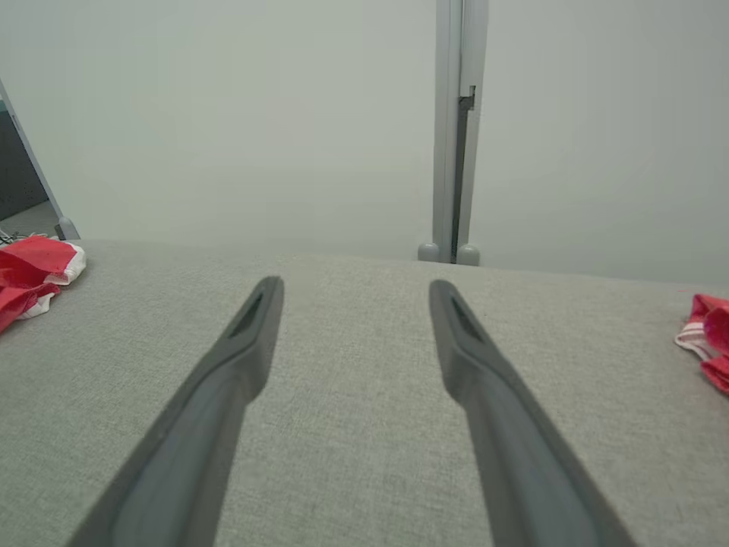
Now determine: pixel 251,265 or pixel 377,131, which is farther from the camera? Answer: Pixel 377,131.
Can you tell how far pixel 661,242 is from the camera? Answer: 55.4cm.
Give me the direct distance from pixel 377,131 to pixel 117,362. Answer: 49.1cm.
